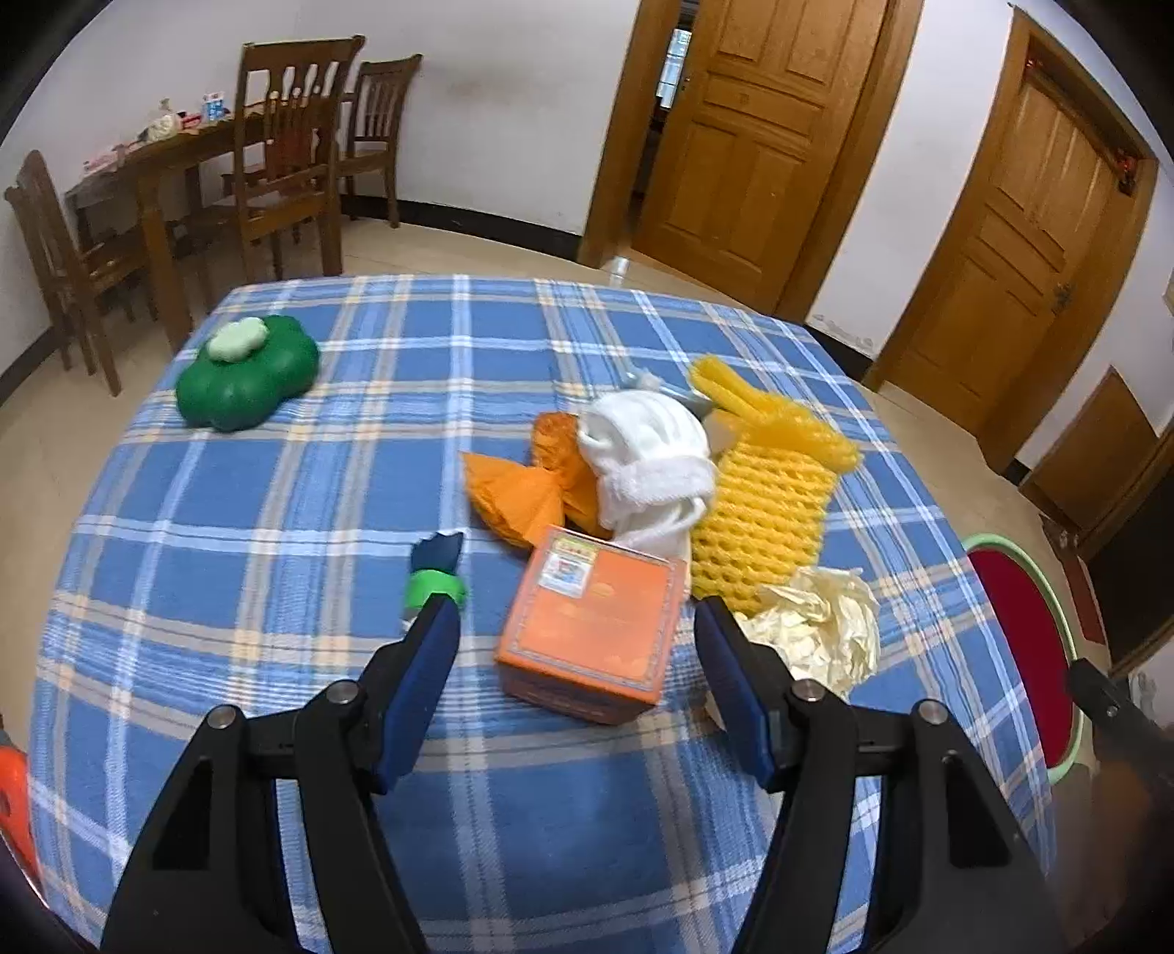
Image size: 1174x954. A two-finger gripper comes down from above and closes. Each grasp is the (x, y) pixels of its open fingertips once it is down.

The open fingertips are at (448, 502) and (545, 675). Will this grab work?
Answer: No

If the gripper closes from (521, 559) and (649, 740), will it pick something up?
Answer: Yes

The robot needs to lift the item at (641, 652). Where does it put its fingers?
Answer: [[481, 612], [677, 672]]

